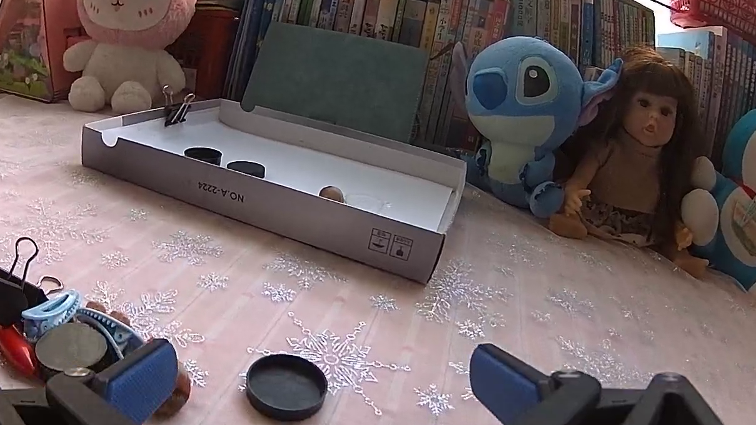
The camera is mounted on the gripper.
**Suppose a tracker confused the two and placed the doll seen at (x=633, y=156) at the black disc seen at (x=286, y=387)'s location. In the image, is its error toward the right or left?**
left

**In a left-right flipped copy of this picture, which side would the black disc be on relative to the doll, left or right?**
right

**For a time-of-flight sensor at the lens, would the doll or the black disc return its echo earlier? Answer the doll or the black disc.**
the black disc

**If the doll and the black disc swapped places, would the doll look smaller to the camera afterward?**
no

